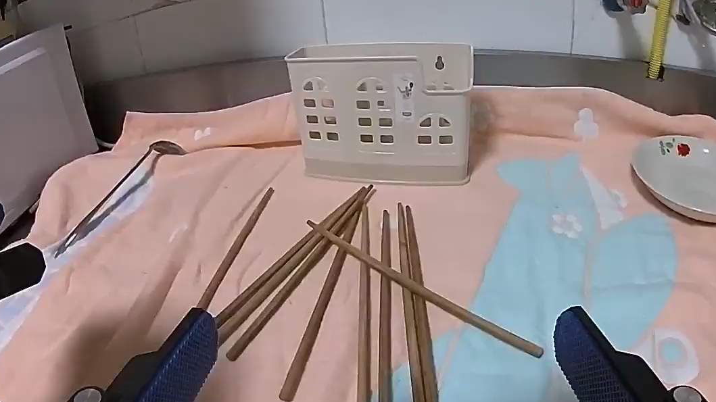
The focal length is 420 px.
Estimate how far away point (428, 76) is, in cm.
44.7
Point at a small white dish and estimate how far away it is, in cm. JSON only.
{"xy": [698, 180], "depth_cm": 39.9}
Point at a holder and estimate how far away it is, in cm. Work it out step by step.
Position in the image: (383, 114)
Edge pixels: (296, 114), (469, 114)
Apparent size = 469 - 296 = 173 px
Real size ≈ 18.8 cm
Depth = focal length × real size / apparent size = 420 × 18.8 / 173 = 45.6 cm
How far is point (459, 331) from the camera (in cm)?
28.2
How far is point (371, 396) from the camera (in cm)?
24.1
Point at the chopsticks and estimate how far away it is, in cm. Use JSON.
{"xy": [383, 310], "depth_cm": 30.0}
